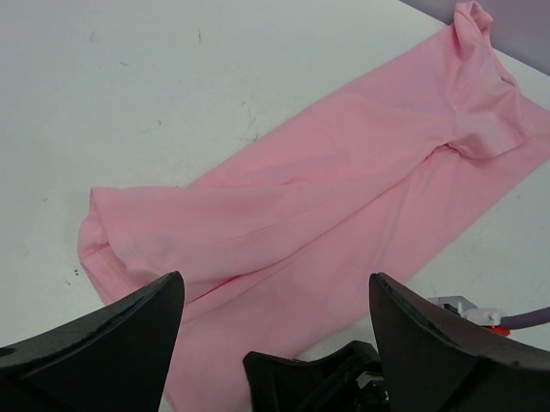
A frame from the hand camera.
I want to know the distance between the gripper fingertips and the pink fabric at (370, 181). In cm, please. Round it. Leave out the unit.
29
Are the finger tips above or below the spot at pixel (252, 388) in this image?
above
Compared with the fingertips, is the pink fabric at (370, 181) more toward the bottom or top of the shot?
top
